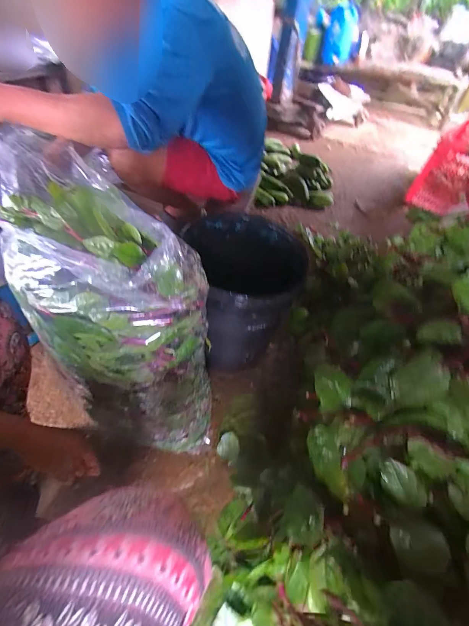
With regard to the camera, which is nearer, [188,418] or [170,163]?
[188,418]

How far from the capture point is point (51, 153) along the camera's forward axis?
0.536 m

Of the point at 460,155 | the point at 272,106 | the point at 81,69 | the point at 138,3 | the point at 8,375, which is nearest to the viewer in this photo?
the point at 8,375

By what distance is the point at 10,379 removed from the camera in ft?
1.576

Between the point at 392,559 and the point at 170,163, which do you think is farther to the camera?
the point at 170,163

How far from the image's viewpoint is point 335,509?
0.481 m

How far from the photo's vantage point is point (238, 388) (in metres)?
0.850

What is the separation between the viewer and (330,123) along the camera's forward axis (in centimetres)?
245.8

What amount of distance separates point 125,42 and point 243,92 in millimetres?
327

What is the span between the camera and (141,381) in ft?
1.666

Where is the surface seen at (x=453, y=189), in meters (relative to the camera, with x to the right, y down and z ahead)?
(1.191, -0.670, 1.648)

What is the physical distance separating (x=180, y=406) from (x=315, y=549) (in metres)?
0.331

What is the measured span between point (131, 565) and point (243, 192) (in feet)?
3.539

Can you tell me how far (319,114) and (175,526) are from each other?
2.758 m

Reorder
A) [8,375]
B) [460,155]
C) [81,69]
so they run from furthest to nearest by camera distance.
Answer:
1. [460,155]
2. [81,69]
3. [8,375]

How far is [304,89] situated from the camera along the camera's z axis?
229.9 cm

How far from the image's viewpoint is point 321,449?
449mm

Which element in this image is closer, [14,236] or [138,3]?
[14,236]

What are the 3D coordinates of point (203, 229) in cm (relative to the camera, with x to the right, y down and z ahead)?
(-7.9, -21.4, 78.3)

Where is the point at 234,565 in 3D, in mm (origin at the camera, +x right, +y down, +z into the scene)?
(0, 497, 598)

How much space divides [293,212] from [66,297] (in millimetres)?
1330

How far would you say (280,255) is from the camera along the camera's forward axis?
2.601 ft

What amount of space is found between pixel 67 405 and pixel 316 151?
239.7cm
